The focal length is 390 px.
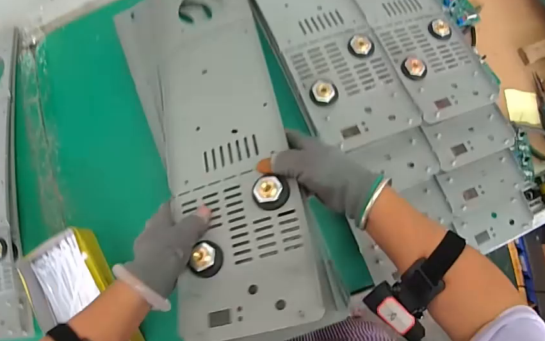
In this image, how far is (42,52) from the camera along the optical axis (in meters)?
0.620

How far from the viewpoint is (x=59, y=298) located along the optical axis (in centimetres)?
51.1

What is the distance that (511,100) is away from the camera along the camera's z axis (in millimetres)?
663

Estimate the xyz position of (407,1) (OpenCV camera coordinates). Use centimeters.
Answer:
(21.9, -27.6, 57.0)

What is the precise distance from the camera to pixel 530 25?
27.04 inches

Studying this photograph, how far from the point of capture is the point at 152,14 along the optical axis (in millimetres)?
595

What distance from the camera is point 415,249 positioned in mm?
329

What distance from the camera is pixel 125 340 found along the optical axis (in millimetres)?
328

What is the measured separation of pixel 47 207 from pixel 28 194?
51mm

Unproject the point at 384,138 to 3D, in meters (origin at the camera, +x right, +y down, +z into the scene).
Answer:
(0.150, -0.044, 0.511)

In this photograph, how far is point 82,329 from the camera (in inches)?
12.09

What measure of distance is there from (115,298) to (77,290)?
0.779 ft

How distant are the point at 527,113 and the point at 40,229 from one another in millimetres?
913

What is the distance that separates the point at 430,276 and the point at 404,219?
0.193 ft

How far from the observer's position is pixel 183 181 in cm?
44.2

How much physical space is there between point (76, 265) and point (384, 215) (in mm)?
436

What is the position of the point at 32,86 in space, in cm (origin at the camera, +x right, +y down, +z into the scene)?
(-42.3, -16.1, 59.9)
